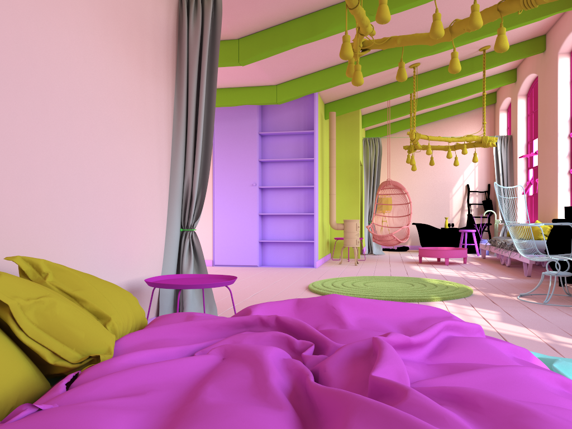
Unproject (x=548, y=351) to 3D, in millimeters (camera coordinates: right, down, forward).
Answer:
(1668, 836, 3151)

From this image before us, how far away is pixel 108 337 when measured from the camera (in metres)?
1.74

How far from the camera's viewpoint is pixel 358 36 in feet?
13.7

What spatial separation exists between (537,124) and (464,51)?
2.70 m

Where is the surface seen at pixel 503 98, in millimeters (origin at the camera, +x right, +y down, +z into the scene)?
(5291, -2966, 12078)

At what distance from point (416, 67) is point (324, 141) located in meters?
2.16

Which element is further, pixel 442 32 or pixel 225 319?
pixel 442 32

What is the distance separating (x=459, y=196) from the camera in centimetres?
1316

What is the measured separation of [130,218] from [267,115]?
582 cm

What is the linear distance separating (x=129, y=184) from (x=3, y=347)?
1.97 meters

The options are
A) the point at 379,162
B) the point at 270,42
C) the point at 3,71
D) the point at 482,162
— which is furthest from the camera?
the point at 482,162

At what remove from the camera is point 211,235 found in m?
8.79

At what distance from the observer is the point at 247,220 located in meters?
8.65

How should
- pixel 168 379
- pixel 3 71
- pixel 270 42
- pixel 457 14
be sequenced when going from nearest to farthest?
pixel 168 379, pixel 3 71, pixel 270 42, pixel 457 14

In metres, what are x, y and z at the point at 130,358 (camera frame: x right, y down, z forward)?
(-0.49, 0.43, 1.55)

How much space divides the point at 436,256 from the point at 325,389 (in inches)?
322

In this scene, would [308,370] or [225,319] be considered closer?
[308,370]

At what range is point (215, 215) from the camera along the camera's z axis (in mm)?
8756

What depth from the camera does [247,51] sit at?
5725mm

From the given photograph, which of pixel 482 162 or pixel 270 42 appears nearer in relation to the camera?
pixel 270 42

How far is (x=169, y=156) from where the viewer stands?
156 inches

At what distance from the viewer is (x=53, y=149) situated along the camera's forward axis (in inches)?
102

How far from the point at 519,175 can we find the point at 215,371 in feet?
35.4
